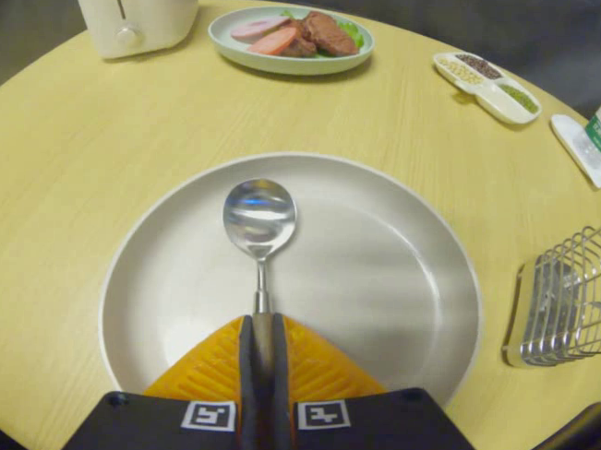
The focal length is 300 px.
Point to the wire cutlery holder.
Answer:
[570, 301]

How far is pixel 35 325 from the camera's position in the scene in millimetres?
145

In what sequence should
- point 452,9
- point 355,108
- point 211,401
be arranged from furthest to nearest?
point 452,9, point 355,108, point 211,401

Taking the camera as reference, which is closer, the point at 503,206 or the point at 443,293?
the point at 443,293

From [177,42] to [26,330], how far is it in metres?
0.41

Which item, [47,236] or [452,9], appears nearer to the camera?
[47,236]

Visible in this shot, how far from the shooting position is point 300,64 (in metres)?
0.27

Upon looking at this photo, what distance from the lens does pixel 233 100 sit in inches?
10.52

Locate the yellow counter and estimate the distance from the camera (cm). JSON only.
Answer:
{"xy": [39, 163], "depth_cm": 20.9}

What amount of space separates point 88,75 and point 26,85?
0.14m

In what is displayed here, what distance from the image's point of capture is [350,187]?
0.680ft

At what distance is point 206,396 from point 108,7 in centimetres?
43.3

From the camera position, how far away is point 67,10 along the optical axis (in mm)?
385

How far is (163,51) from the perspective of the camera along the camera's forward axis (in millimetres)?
316

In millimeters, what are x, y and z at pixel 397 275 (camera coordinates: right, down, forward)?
(63, 38, 186)

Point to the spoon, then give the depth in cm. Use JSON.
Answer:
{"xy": [260, 221], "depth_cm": 18.2}

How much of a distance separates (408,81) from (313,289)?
1.014ft

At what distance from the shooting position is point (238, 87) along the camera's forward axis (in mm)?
279

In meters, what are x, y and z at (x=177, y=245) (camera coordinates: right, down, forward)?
(-0.077, 0.016, 0.180)

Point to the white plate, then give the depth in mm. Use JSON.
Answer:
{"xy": [399, 292], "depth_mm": 181}

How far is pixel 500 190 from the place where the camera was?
243mm
